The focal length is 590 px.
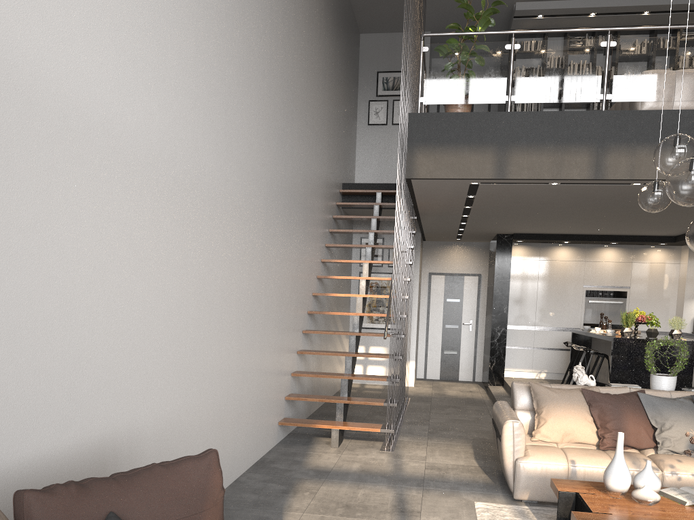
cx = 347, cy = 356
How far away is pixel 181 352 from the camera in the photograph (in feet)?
12.1

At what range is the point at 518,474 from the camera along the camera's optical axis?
4419 millimetres

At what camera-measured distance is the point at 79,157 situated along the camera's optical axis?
2554 mm

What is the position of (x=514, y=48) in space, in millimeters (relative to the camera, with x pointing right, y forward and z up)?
(1536, 5432, 2824)

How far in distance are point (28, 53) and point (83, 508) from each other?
169cm

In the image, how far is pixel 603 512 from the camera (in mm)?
3296

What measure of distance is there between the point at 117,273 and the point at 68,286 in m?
0.40

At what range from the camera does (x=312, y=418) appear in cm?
738

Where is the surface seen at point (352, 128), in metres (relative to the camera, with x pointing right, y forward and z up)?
(0.08, 9.67, 3.72)

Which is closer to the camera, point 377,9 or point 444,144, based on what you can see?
point 444,144

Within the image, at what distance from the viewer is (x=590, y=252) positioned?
9.87m

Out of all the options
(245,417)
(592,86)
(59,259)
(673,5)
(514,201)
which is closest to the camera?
(59,259)

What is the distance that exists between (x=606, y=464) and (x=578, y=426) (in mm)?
501

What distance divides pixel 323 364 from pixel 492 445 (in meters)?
2.86

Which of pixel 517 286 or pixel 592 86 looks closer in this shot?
pixel 592 86

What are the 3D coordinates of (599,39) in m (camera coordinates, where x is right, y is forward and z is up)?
(2.26, 5.32, 2.84)

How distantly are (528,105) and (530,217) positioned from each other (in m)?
2.61

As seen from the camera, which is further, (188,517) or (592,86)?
(592,86)

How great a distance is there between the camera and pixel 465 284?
1126 centimetres

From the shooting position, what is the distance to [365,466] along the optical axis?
5.31 meters

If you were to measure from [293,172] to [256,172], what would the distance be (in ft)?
4.16

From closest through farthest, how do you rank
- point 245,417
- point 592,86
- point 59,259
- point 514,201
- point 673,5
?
point 59,259 < point 245,417 < point 592,86 < point 514,201 < point 673,5

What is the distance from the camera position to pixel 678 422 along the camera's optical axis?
4651mm
